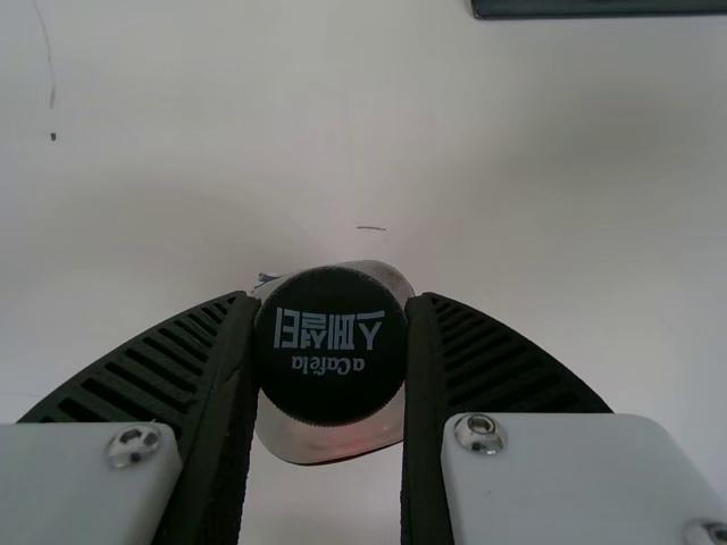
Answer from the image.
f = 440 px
> Measure how far the point at [424, 254] and the coffee bottle near [331, 369] are from each other. Use cm. Just the number.
24.6
> Work out how far the point at [135, 210] is from the camera's viewpoint. Use cm. Just the number.
33.6
> What's the z-distance of the point at [695, 294] from the camera (cm)? Just the number.
35.5
> Which one is farther, camera-wise: the point at [126, 81] or the coffee bottle near [331, 369]?
point at [126, 81]
> I'm wondering how far the point at [668, 270] is from the point at [467, 271]. Use cm. Just the number.
16.9
